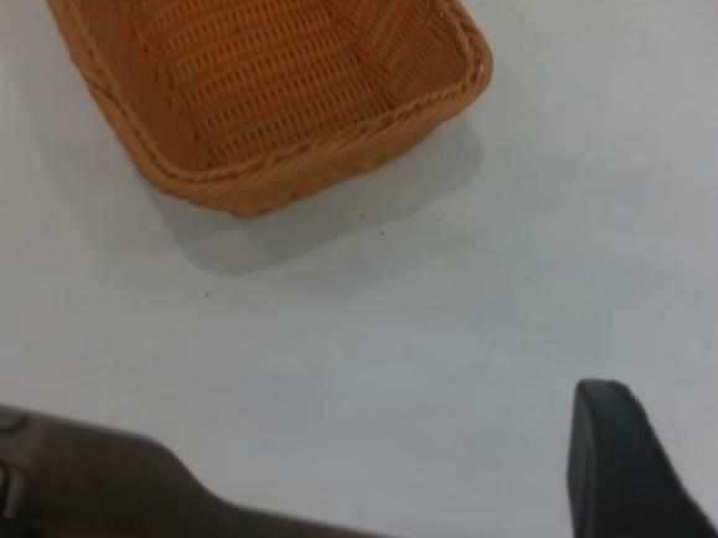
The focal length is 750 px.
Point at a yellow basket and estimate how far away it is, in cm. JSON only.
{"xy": [262, 67], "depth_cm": 50.0}
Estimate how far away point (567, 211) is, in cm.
47.4
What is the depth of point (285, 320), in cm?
43.5
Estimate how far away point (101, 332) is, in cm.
42.7
